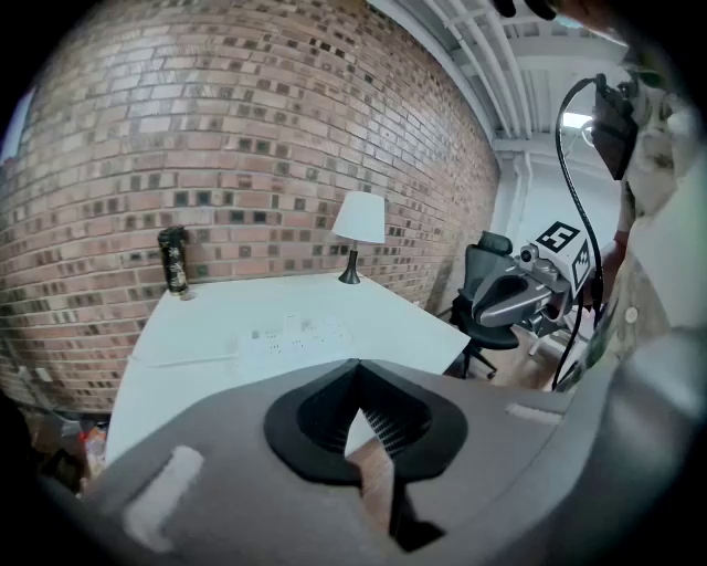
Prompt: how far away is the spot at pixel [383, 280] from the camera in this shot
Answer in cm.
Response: Looks like 103.3 centimeters.

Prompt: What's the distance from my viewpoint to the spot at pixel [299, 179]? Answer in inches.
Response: Roughly 21.1 inches from the viewpoint.

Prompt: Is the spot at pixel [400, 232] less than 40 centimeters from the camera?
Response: no

